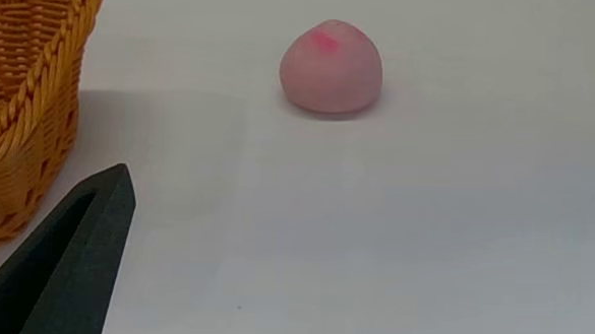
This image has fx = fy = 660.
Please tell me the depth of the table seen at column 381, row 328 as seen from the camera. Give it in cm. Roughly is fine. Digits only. 30
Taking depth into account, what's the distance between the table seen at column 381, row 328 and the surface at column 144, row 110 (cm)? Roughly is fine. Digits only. 23
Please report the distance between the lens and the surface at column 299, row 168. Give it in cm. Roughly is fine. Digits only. 39
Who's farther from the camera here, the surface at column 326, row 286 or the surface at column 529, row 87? surface at column 529, row 87
